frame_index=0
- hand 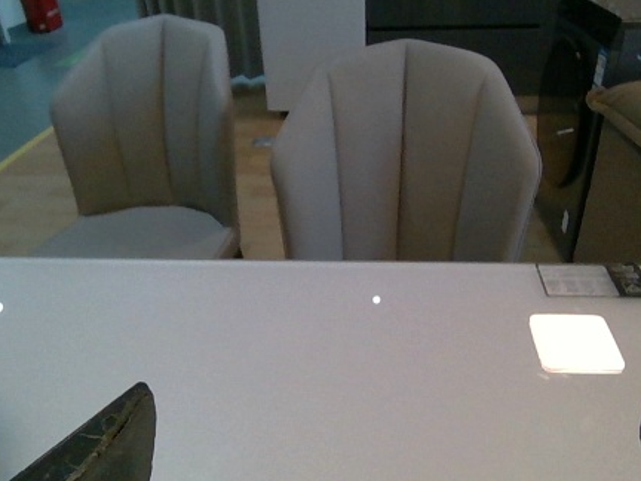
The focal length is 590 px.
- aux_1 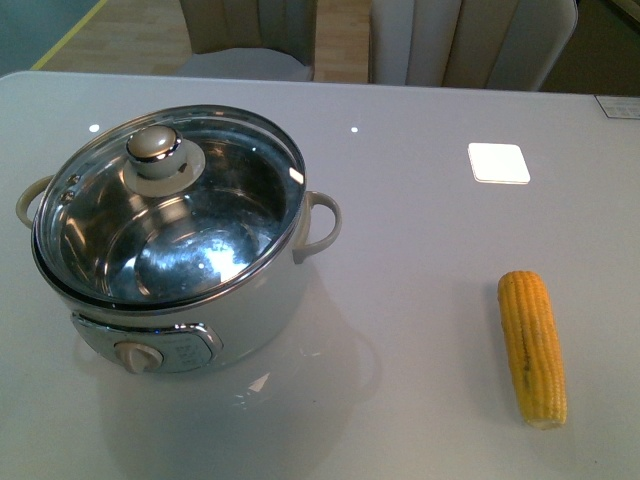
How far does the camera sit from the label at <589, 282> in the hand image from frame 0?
75.1 centimetres
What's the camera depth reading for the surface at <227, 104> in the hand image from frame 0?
133.6 centimetres
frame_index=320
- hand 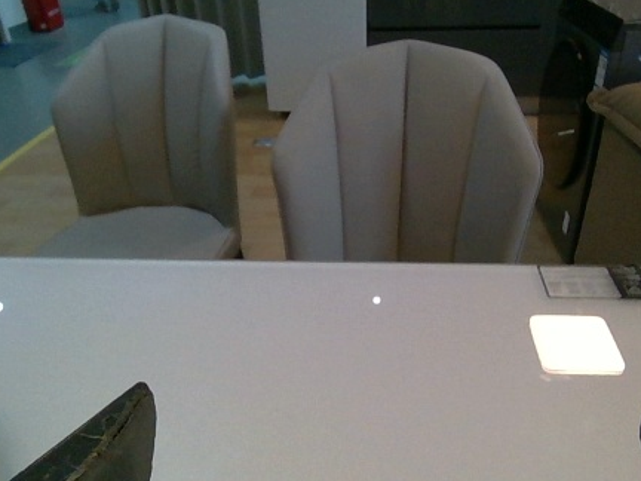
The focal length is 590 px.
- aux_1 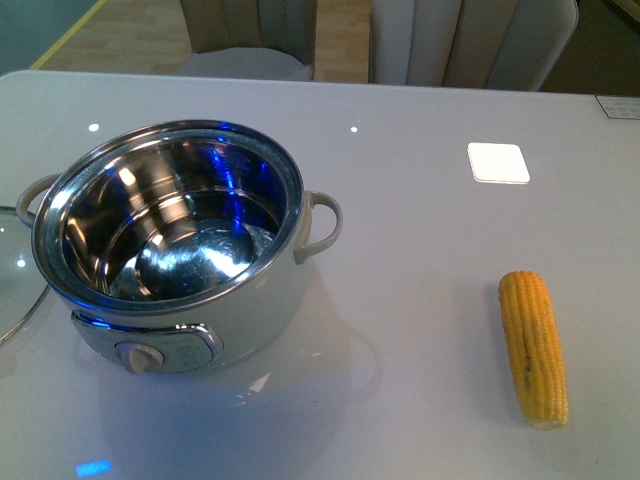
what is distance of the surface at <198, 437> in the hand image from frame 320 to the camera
55.3 centimetres
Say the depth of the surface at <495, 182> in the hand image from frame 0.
101.1 centimetres
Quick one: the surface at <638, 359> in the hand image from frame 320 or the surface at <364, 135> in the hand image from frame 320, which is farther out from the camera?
The surface at <364, 135> in the hand image from frame 320
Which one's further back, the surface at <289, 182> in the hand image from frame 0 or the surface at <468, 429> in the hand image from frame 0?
The surface at <289, 182> in the hand image from frame 0
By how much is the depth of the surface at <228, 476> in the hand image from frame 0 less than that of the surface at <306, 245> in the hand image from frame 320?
55.3 centimetres
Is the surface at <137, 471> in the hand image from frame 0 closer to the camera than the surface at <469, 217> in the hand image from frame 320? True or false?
True
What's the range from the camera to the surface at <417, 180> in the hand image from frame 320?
106.2 centimetres
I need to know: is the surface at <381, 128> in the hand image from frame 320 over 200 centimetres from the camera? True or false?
False
